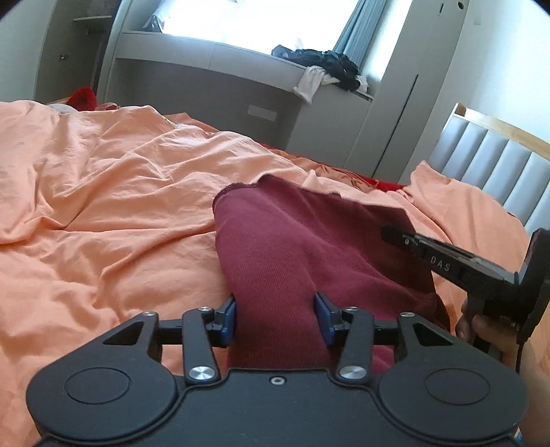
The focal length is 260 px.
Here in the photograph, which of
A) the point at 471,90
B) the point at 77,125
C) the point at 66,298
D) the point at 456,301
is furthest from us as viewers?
the point at 471,90

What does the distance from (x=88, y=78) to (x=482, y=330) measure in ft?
8.714

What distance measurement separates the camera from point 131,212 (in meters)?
0.297

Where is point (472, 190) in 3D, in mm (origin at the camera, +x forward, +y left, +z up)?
(672, -648, 160)

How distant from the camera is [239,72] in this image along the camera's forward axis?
139.4 cm

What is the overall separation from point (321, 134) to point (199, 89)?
1099mm

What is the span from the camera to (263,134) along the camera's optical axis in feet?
7.055

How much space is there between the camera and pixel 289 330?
0.407 feet

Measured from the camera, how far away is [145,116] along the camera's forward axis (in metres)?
0.524

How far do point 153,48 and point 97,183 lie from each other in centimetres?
155.3

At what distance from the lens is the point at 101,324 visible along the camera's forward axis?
0.151 m

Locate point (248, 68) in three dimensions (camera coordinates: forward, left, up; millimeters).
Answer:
(1386, 198, 1087)

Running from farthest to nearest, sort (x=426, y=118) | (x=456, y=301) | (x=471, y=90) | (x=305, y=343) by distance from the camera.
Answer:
(x=426, y=118) → (x=471, y=90) → (x=456, y=301) → (x=305, y=343)

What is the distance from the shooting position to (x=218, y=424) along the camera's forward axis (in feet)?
0.150

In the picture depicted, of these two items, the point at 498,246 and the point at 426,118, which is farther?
the point at 426,118

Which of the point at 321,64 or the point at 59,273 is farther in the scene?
the point at 321,64

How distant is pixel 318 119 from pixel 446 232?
1379mm

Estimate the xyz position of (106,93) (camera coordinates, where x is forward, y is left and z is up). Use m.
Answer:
(1.249, 1.174, 0.986)

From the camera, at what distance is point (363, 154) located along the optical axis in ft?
6.008

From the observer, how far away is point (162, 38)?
1.155m

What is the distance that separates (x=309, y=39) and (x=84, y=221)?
2452 millimetres

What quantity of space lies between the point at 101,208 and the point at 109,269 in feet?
0.434

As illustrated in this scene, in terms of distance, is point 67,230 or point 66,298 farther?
point 67,230
